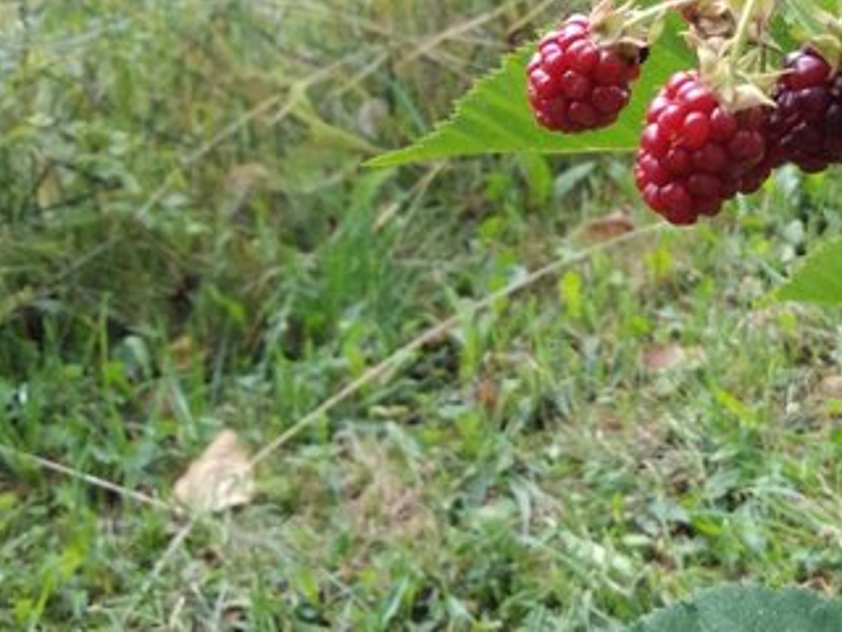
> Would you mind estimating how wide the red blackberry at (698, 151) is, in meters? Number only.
0.019
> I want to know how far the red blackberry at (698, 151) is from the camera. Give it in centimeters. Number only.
35.0
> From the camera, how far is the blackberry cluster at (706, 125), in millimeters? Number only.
349
